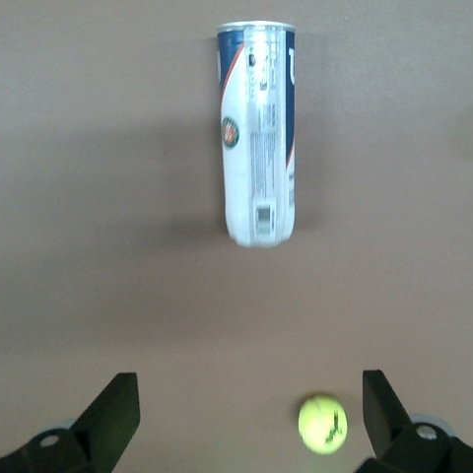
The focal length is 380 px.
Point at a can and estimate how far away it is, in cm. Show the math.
Location: (258, 134)
Edge pixels: (256, 21), (256, 245)
Apparent size = 245 − 21 = 224 px
Real size ≈ 20.8 cm
Depth = focal length × real size ÷ apparent size = 380 × 20.8 ÷ 224 = 35.3 cm
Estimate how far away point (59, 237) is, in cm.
47.1
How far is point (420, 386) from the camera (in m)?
0.544
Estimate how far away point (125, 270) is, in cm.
48.6
